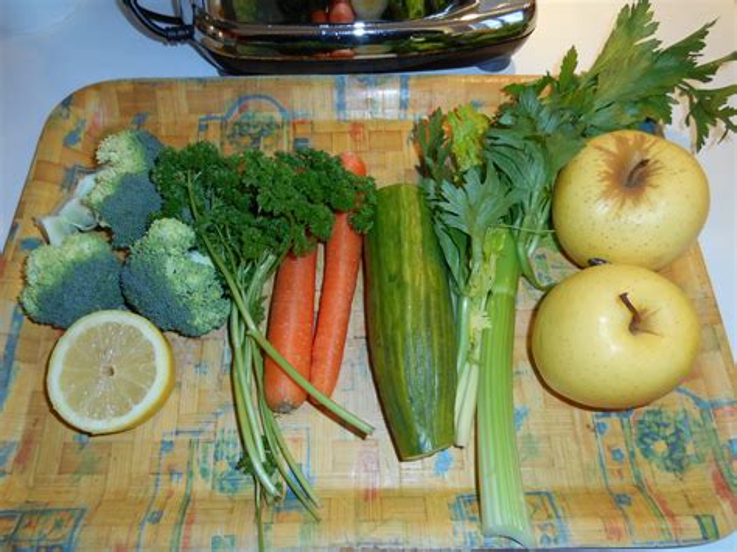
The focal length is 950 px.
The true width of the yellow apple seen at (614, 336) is 0.079 metres.
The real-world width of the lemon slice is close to 0.065 metres.
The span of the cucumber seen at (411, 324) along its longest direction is 0.136 metres.
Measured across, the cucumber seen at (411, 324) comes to 0.042 metres.
